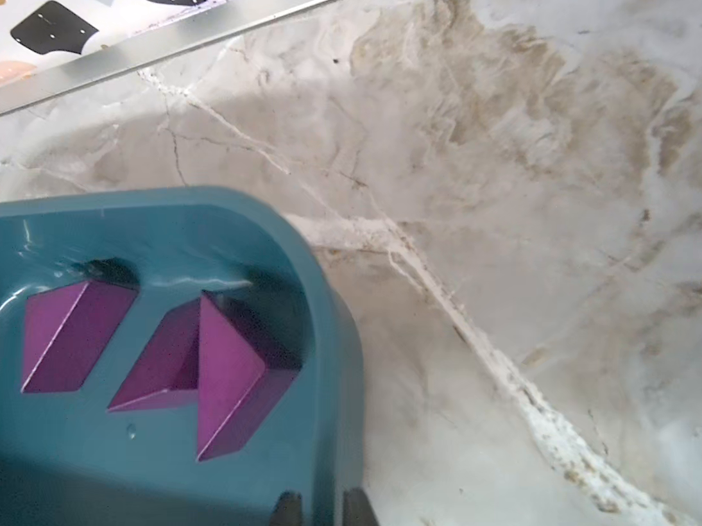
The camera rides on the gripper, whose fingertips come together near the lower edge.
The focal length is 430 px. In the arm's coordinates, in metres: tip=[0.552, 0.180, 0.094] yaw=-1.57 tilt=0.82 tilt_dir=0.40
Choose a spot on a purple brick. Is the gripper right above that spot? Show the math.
Purple brick: at (72, 317)
Where the gripper would land: (328, 511)
Error right in the picture ≈ -0.141 m
Error up in the picture ≈ 0.055 m
Picture right, in the arm's axes = (cos(yaw), sin(yaw)) = (cos(-1.57), sin(-1.57)) = (0.001, -1.000)
Picture up, in the arm's axes = (-sin(yaw), cos(yaw)) = (1.000, 0.001)
Move = error right · picture right + error up · picture up = -0.141 · (0.001, -1.000) + 0.055 · (1.000, 0.001) = (0.055, 0.141) m
New position = tip + move = (0.552, 0.180) + (0.055, 0.141) = (0.607, 0.321) m
Length of the move = √(0.055² + 0.141²) = 0.151 m
Lined up (within 0.02 m)? 0.151 ≥ 0.02, so no
